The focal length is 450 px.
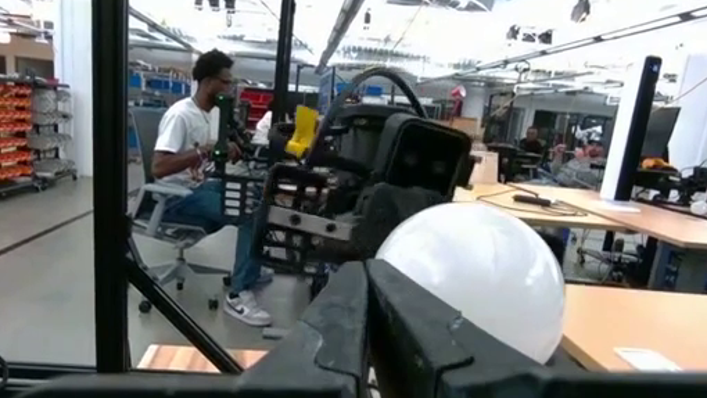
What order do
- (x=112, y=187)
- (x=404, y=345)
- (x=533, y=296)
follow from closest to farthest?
(x=404, y=345) → (x=533, y=296) → (x=112, y=187)

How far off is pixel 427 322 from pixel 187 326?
0.61 meters

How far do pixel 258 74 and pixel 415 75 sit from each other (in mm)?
1749

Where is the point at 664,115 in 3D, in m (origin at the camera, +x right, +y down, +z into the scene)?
(2.183, -0.585, 3.323)

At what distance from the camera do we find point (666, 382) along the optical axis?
3.6 centimetres

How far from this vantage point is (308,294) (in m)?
2.72

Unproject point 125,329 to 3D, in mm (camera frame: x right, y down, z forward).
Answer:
(-326, 186, 607)

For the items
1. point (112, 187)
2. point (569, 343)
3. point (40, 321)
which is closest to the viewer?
point (112, 187)

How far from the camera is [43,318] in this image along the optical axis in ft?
6.78

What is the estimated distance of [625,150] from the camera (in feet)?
8.60

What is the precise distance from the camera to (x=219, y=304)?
2436 mm

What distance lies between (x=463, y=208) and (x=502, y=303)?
3.6 centimetres

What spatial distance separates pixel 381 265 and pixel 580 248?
13.719ft

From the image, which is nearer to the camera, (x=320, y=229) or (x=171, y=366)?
(x=320, y=229)

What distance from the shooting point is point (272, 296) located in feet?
8.61

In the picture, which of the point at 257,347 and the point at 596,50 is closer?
the point at 257,347

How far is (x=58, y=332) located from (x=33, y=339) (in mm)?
108

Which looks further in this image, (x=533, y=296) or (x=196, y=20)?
(x=196, y=20)

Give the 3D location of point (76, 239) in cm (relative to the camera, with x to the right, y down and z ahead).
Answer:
(-212.9, 30.8, 325.4)

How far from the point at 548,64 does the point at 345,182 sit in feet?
17.55

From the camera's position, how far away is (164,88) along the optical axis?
472.5 centimetres

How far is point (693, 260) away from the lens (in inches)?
92.27

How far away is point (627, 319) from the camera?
1.00m
